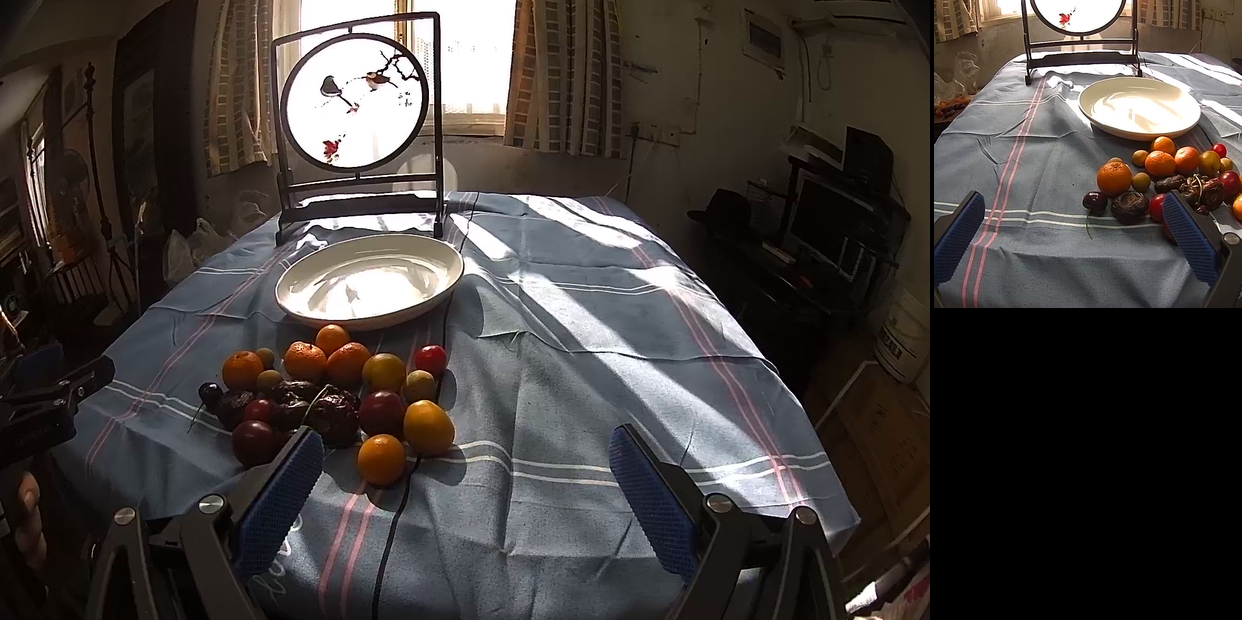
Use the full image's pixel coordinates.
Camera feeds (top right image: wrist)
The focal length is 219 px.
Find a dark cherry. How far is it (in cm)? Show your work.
Pixel: (1094, 203)
Edge pixels: (1083, 197), (1106, 208)
Size in pixels = √((1106 − 1083)² + (208 − 197)²) = 25 px
True size ≈ 3.0 cm
Distance = focal length × true size / size in pixels = 219 × 3.0 / 25 = 26.3 cm
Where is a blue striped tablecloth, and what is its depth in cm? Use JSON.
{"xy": [1023, 168], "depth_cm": 32.5}
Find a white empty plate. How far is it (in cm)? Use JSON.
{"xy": [1139, 107], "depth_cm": 46.0}
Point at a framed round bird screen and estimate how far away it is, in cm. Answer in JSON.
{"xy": [1077, 2], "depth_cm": 57.5}
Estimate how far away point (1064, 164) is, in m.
0.33
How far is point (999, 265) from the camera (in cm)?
18.2
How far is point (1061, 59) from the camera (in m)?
0.67
